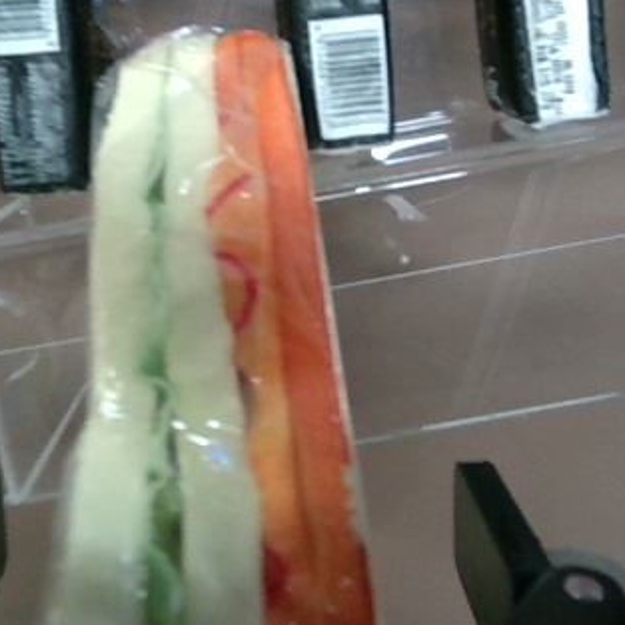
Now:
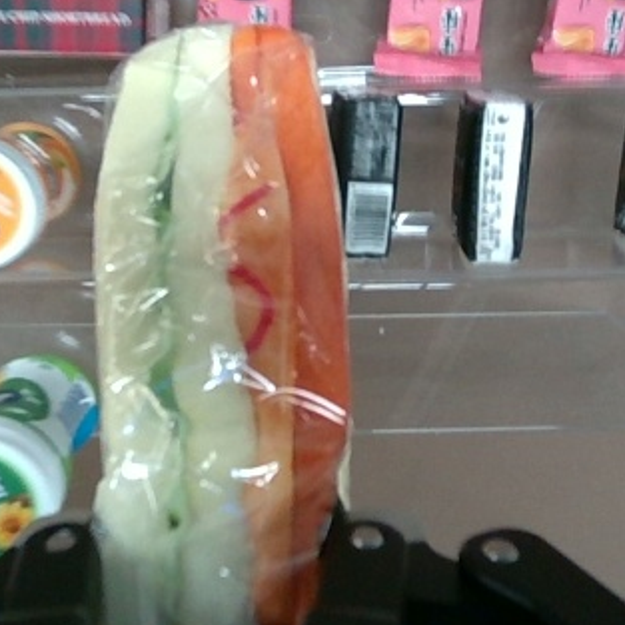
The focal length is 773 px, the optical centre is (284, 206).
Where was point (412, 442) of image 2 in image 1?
[479, 442]
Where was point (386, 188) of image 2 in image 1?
[373, 24]
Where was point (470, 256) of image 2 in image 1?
[528, 117]
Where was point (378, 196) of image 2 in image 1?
[362, 40]
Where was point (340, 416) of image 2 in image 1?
moved
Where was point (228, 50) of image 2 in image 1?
moved
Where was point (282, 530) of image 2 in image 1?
moved
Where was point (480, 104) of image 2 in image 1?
out of view
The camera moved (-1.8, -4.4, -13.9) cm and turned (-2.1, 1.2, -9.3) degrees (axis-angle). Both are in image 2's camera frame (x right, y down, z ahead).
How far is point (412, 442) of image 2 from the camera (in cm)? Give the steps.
Match in image 1: (479, 442)
Lens distortion: small
With the camera's turn undone = (479, 442) rotated by (2.1, -1.2, 9.3) degrees = (422, 437)
Shift in x = 422 - 412 = 10 px
Pixels from centre = 422 - 284 = 138 px
Depth = (focal length × move right - pixels from centre × move ahead) / shift = (773 × (-1.8) - 138 × (-13.9)) / 10 = (-1391.4 - (-1918.2)) / 10 = 526.8 / 10 = 52.7 cm
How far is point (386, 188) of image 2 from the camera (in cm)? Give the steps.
Match in image 1: (373, 24)
Lens distortion: small
With the camera's turn undone = (373, 24) rotated by (2.1, -1.2, 9.3) degrees = (388, 10)
Shift in y = 10 - 188 = -178 px
Pixels from centre = 10 - 206 = -196 px
Depth = (focal length × move down - pixels from centre × move ahead) / shift = (773 × (-4.4) - (-196) × (-13.9)) / (-178) = (-3401.2 - 2724.4) / (-178) = -6125.6 / (-178) = 34.4 cm
